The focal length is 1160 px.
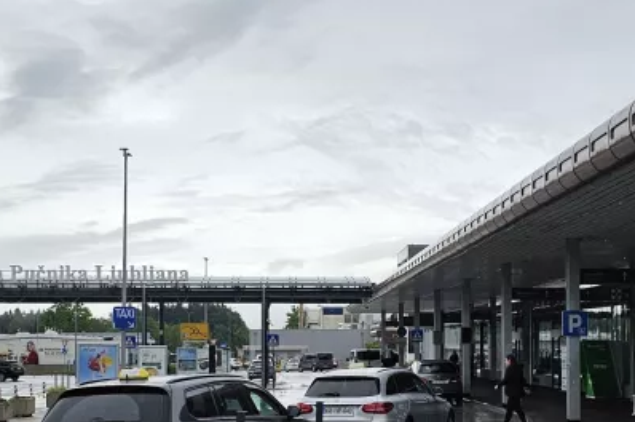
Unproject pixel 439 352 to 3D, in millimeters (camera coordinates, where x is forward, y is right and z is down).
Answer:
(60648, 6420, 7427)

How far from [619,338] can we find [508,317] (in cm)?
828

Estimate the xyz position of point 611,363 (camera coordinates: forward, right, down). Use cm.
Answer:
(4347, 1121, 579)

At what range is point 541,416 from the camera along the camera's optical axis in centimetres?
3219

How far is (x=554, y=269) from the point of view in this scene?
4016 cm

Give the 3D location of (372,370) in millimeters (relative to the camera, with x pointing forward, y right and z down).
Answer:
(21378, 1019, 2937)

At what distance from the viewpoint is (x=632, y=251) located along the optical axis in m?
34.3

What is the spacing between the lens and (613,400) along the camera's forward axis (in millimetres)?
43032

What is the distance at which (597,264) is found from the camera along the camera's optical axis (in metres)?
40.1

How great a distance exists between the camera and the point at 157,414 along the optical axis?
12375 millimetres

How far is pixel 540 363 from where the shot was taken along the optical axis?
191 feet

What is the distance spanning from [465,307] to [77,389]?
125ft

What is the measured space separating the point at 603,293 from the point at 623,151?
95.6 ft

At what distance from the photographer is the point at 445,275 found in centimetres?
4408

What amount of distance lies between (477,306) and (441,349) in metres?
7.00

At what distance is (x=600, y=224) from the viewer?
2620cm
